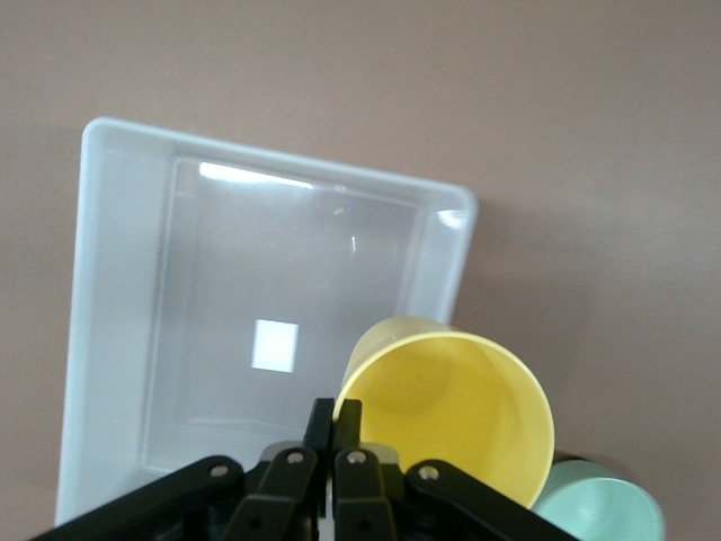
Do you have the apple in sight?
no
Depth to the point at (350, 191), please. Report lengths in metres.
around 0.362 metres
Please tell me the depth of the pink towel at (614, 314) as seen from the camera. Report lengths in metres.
I don't see any pink towel in this image.
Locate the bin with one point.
(124, 327)
